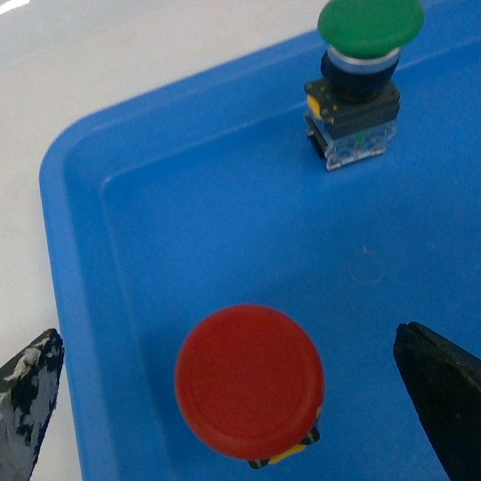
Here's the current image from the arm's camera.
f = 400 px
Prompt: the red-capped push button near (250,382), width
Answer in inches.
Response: 1.5in

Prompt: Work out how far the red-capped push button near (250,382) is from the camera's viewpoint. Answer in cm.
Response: 9.9cm

